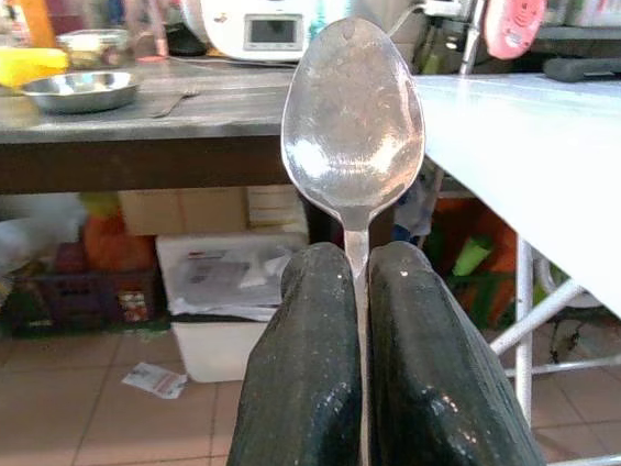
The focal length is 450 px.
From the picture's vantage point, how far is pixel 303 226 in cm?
119.1

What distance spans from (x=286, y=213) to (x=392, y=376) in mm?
1151

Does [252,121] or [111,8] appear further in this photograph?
[111,8]

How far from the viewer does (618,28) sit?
87.0 centimetres

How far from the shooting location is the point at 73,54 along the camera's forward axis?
2.841 feet

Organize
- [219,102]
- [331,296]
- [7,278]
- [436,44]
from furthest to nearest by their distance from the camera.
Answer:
[7,278] > [436,44] > [219,102] > [331,296]

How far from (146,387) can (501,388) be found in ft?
3.846

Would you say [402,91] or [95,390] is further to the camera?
[95,390]

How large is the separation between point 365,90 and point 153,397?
110.8cm

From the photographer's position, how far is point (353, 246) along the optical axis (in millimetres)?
116

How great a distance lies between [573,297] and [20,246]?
1.262 metres

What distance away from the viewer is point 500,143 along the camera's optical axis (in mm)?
464

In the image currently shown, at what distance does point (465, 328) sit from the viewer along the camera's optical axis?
6.8 centimetres

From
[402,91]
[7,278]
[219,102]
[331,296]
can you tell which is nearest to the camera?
[331,296]

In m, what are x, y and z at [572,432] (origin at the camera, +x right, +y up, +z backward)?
(0.569, -0.434, -0.964)

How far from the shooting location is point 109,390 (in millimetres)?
1083

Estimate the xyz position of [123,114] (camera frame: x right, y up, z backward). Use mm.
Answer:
(-245, 155, -584)

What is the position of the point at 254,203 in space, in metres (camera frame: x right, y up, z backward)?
(-0.149, 0.077, -1.177)

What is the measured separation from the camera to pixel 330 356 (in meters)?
0.062

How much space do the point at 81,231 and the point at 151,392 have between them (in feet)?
1.520

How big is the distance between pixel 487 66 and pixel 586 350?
77.8cm

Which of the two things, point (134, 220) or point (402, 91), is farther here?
point (134, 220)

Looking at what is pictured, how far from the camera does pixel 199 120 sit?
55.7 centimetres
